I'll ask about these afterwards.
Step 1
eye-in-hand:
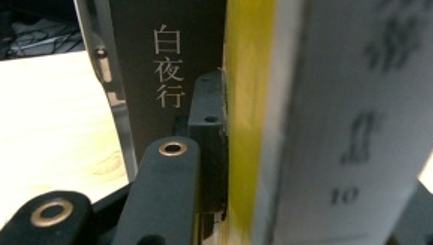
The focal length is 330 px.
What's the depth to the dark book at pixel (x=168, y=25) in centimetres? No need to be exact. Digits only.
11
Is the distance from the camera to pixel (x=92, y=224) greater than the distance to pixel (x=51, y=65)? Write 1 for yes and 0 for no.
0
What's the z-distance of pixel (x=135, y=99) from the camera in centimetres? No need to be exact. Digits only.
12
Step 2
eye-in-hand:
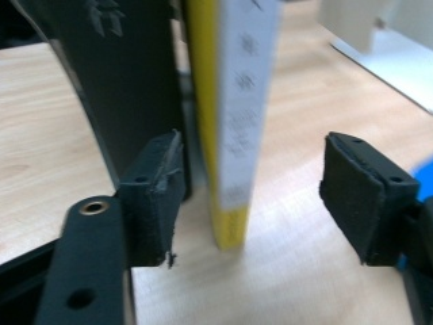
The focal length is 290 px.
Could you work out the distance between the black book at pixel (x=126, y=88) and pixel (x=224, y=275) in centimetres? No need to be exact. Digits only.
10
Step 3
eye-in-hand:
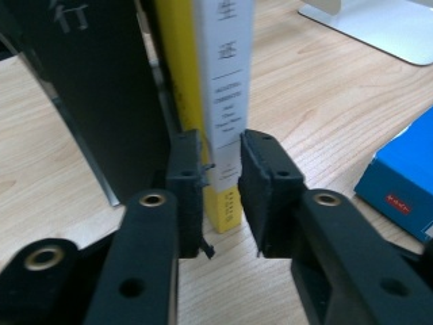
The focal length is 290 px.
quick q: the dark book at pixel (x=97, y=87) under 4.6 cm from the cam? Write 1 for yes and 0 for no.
0
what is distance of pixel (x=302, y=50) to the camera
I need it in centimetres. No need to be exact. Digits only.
25
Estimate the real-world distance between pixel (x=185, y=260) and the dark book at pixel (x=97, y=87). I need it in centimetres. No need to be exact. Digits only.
9
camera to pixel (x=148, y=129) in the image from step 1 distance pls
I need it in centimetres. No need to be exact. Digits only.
13
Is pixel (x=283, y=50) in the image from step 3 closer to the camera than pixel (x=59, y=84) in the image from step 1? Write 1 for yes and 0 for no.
1
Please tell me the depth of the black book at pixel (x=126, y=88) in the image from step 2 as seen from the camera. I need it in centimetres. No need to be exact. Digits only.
11
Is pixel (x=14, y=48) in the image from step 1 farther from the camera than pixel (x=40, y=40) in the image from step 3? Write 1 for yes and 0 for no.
1
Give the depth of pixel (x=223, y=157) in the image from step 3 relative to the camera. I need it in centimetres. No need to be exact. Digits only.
10
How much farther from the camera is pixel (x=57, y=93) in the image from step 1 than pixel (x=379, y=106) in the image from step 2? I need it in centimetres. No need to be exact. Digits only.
7
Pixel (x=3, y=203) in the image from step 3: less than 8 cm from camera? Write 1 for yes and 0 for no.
0
